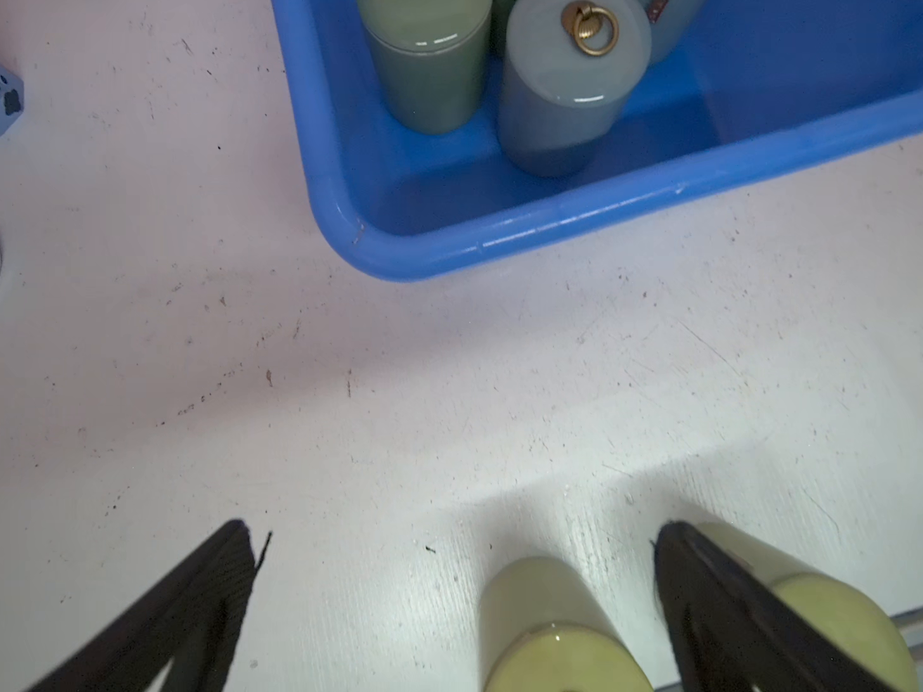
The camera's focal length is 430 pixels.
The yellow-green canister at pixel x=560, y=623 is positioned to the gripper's right.
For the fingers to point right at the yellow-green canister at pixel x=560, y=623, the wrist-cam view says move down.
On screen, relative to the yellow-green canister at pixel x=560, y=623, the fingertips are higher.
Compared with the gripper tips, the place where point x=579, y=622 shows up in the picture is lower.
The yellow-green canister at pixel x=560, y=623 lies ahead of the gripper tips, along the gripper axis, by 5.0 cm.
